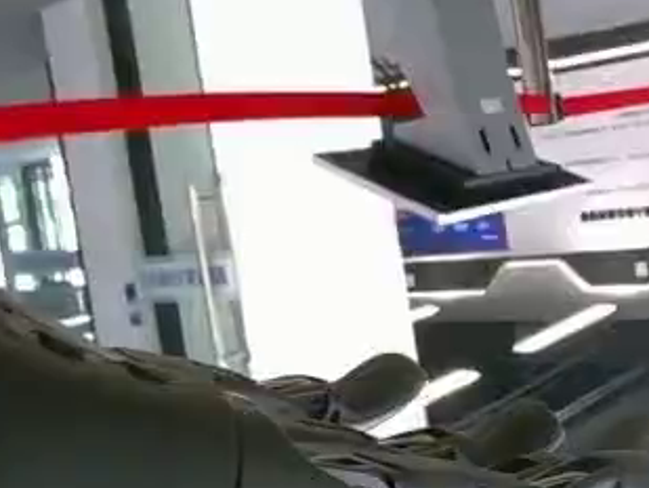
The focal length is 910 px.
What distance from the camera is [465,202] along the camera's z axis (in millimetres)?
1503

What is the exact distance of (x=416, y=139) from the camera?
166.7 cm

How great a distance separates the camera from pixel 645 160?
6502mm

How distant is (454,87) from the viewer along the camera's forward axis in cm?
158.4

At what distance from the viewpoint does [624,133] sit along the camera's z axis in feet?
21.69

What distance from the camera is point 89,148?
4.03 meters
